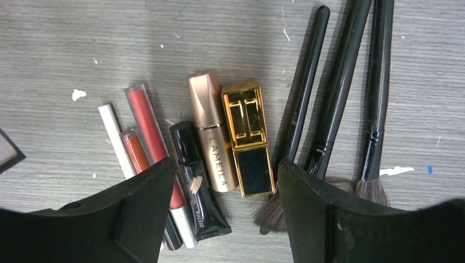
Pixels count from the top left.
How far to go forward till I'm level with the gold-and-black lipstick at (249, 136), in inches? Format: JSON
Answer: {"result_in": 0.4}
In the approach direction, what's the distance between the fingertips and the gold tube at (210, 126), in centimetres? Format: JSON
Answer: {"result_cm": 1.5}
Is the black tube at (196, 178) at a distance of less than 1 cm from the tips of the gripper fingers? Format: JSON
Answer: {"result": false}
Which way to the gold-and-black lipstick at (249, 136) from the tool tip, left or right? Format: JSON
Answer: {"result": "right"}
